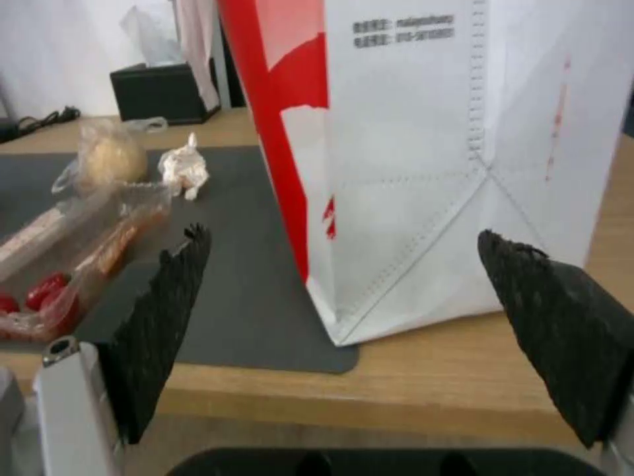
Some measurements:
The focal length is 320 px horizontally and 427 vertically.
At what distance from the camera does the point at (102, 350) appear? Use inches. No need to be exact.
Depth: 3 inches.
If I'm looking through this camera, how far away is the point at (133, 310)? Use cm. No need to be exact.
About 8 centimeters.
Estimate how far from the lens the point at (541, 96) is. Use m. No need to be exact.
It's roughly 0.19 meters from the lens.
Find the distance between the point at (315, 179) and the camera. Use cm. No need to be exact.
Looks like 21 centimeters.
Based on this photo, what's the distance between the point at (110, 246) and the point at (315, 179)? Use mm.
My estimate is 241 millimeters.
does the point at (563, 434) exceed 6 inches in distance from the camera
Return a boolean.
True
